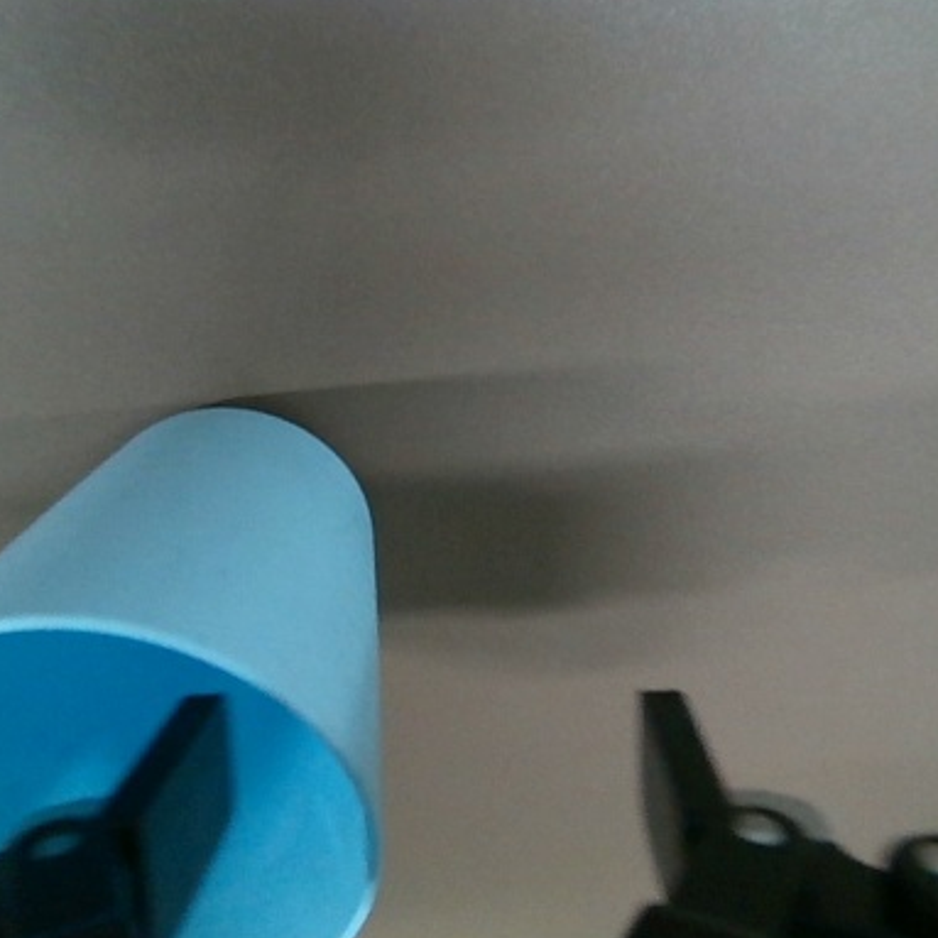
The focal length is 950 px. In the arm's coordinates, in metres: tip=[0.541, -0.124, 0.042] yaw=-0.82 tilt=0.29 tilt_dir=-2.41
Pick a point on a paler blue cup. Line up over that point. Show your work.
Paler blue cup: at (202, 564)
Spot straight below the gripper: (448, 562)
Offset right in the picture ≈ -0.033 m
Offset up in the picture ≈ 0.040 m
Picture right, in the arm's axes = (cos(yaw), sin(yaw)) = (cos(-0.82), sin(-0.82)) = (0.682, -0.731)
Picture up, in the arm's axes = (-sin(yaw), cos(yaw)) = (0.731, 0.682)
Move = offset right × picture right + offset up × picture up = -0.033 × (0.682, -0.731) + 0.040 × (0.731, 0.682) = (0.007, 0.051) m
New position = tip + move = (0.541, -0.124) + (0.007, 0.051) = (0.548, -0.073) m
Length of the move = √(0.007² + 0.051²) = 0.051 m
Lined up to begin with (within 0.02 m)? 0.051 ≥ 0.02, so no
